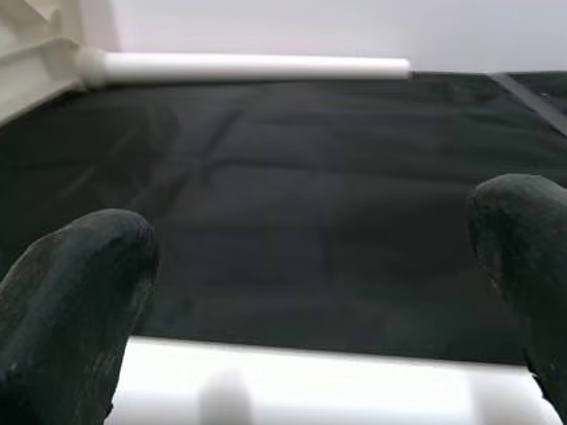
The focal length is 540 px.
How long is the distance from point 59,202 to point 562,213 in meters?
0.298

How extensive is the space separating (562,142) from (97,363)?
1.442ft

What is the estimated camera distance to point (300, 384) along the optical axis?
0.168 m

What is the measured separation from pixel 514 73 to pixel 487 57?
3.5 centimetres

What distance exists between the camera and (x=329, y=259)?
0.256m

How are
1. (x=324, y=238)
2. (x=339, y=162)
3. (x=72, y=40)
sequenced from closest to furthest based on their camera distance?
(x=324, y=238)
(x=339, y=162)
(x=72, y=40)

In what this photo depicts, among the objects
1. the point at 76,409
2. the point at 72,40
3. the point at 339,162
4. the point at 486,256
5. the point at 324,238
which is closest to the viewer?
the point at 76,409

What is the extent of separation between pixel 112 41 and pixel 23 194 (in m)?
0.342

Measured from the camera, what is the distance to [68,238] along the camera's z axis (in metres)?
0.078

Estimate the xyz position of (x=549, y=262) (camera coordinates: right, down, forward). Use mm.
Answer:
(37, 7, 76)

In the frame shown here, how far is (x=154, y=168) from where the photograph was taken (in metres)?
0.372

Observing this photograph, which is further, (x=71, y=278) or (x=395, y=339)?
(x=395, y=339)

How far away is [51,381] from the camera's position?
6.3cm

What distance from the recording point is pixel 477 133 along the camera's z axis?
0.444 m

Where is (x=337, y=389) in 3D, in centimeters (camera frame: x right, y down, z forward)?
(1.6, 5.3, 16.7)

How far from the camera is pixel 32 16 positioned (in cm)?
47.7

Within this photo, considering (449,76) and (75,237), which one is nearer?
(75,237)

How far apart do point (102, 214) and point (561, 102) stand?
1.782ft

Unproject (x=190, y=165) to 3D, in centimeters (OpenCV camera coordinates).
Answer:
(-6.6, -3.4, 37.4)

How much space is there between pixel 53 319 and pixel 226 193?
0.880ft

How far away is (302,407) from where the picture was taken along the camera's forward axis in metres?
0.165

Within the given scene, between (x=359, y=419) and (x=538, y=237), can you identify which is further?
(x=359, y=419)

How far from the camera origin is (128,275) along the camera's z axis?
0.089 m
